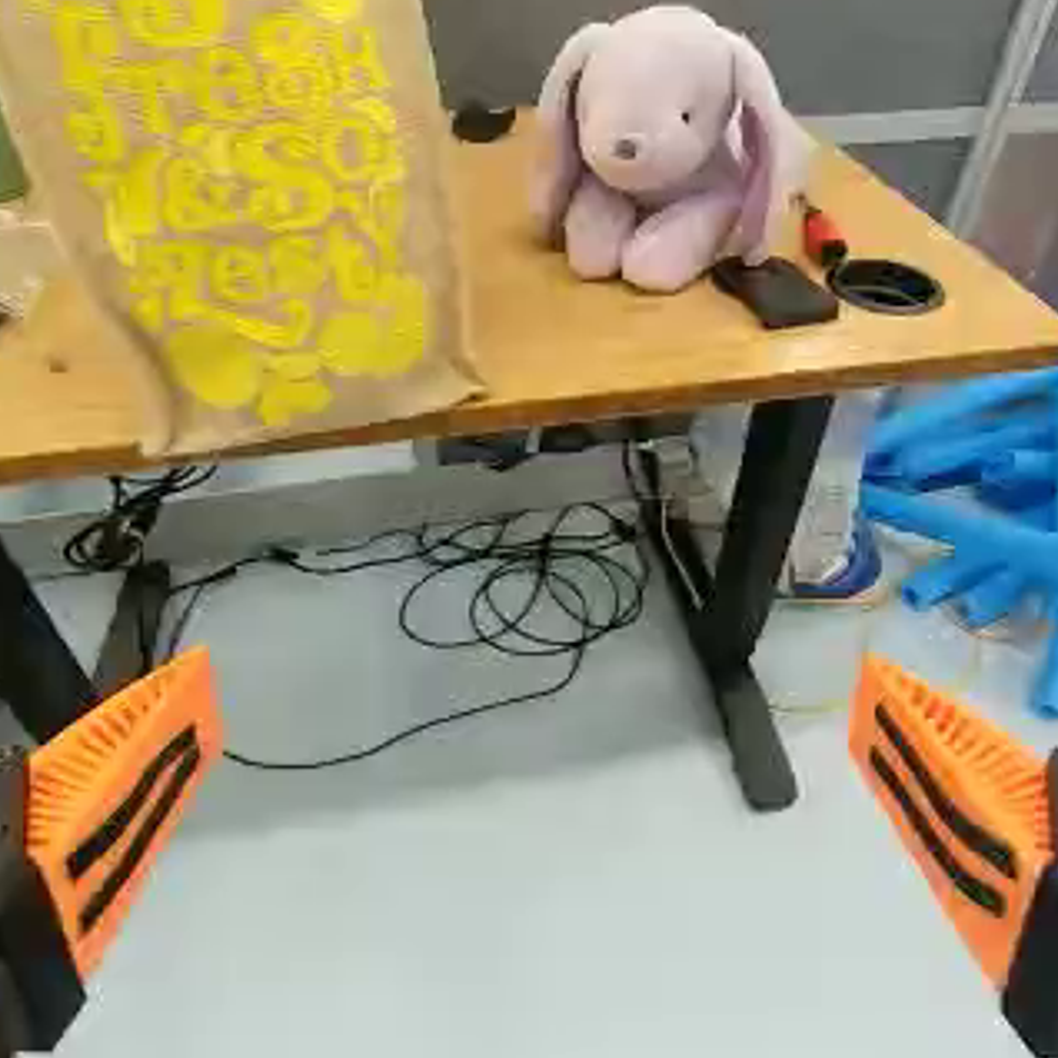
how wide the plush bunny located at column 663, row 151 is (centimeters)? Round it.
Width-wise, the plush bunny located at column 663, row 151 comes in at 19 centimeters.

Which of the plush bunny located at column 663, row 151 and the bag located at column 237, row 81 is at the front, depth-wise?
Of the plush bunny located at column 663, row 151 and the bag located at column 237, row 81, the one in front from the camera's view is the bag.

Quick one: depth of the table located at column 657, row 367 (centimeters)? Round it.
The table located at column 657, row 367 sits 55 centimeters from the camera.

